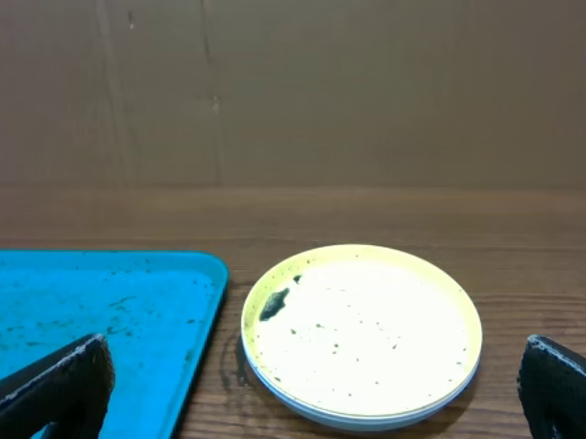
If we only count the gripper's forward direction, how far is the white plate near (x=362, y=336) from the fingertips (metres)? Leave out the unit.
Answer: 0.188
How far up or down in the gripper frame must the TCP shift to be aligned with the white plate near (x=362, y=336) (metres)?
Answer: 0.163 down
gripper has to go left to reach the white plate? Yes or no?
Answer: no
